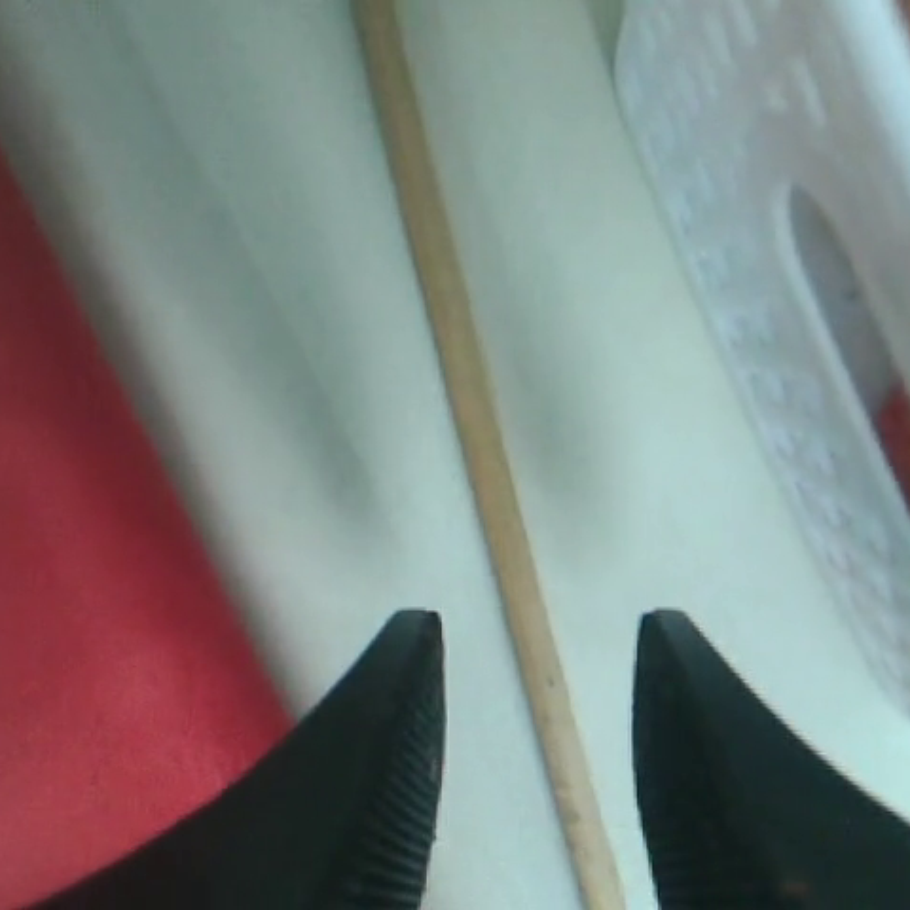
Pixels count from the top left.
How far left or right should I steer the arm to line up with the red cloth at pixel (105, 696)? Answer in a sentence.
The side-to-side move that centers the gripper on the red cloth at pixel (105, 696) is 61 millimeters left.
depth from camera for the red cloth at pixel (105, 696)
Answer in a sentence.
The red cloth at pixel (105, 696) lies at roughly 129 millimeters from the camera.
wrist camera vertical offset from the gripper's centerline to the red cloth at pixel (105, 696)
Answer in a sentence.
In the gripper frame, the vertical correction needed to align with the red cloth at pixel (105, 696) is 7 millimeters down.
